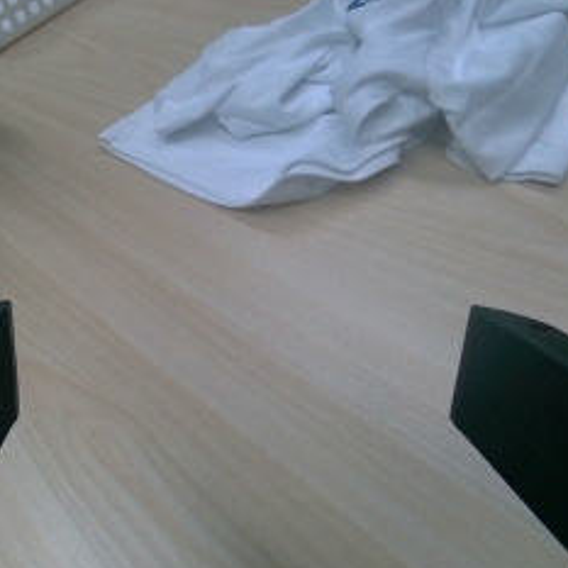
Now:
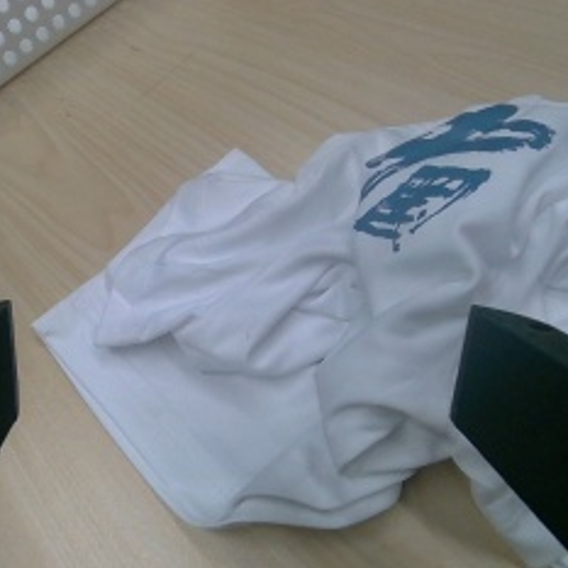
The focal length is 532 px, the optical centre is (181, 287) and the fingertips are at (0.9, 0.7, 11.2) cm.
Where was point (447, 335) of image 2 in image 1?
[420, 34]
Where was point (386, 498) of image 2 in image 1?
[391, 156]
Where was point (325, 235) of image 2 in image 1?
[328, 25]
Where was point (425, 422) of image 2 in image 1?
[410, 85]
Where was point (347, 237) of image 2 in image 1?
[343, 20]
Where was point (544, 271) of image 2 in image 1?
[477, 7]
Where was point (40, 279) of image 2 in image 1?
[97, 120]
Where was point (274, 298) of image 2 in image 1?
[293, 69]
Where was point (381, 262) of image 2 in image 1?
[370, 11]
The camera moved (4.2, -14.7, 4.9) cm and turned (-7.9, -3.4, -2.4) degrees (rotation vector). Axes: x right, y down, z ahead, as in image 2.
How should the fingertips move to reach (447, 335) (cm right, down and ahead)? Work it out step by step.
Match in image 1: (420, 34)
Lens distortion: small
Without the rotation = (420, 34) rotated by (7.9, 3.4, 2.4) degrees = (494, -60)
Shift in y = -60 - 335 = -395 px
Pixels from centre = -60 - 287 = -347 px
Depth = (focal length × move down - pixels from centre × move ahead) / shift = (532 × (-14.7) - (-347) × 4.9) / (-395) = (-7820.4 - (-1700.3)) / (-395) = -6120.1 / (-395) = 15.5 cm
Right of the camera = (x - centre x) × depth / focal length = (447 - 181) × 15.5 / 532 = 7.8 cm
Down from the camera = (y - centre y) × depth / focal length = (335 - 287) × 15.5 / 532 = 1.4 cm
Offset = (right, down, depth) - fingertips = (7.8, 1.4, 15.5) - (0.9, 0.7, 11.2) = (6.9, 0.7, 4.3) cm
Would the fingertips close on that exact spot? no
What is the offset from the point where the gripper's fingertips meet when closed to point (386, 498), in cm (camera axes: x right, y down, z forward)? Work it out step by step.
Match in image 1: (391, 156)
Lens distortion: small
Without the rotation = (391, 156) rotated by (7.9, 3.4, 2.4) degrees = (446, 81)
Shift in y = 81 - 498 = -417 px
Pixels from centre = 81 - 287 = -206 px
Depth = (focal length × move down - pixels from centre × move ahead) / shift = (532 × (-14.7) - (-206) × 4.9) / (-417) = (-7820.4 - (-1009.4)) / (-417) = -6811 / (-417) = 16.3 cm
Right of the camera = (x - centre x) × depth / focal length = (386 - 181) × 16.3 / 532 = 6.3 cm
Down from the camera = (y - centre y) × depth / focal length = (498 - 287) × 16.3 / 532 = 6.5 cm
Offset = (right, down, depth) - fingertips = (6.3, 6.5, 16.3) - (0.9, 0.7, 11.2) = (5.4, 5.8, 5.1) cm
Would the fingertips close on that exact spot? no
